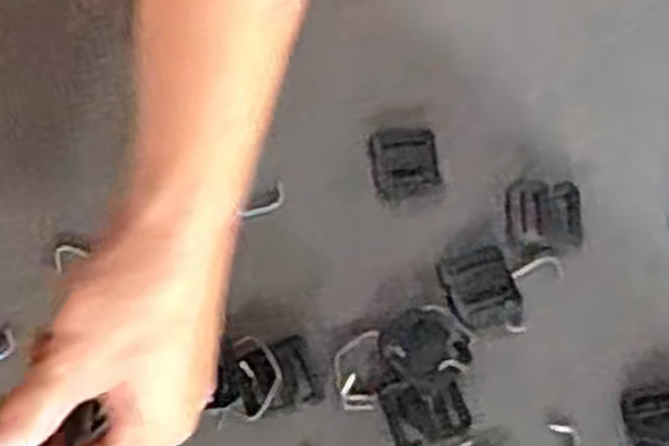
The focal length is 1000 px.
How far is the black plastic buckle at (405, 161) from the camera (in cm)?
46.1
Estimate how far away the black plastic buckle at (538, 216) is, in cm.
45.5
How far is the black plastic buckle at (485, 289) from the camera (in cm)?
44.2
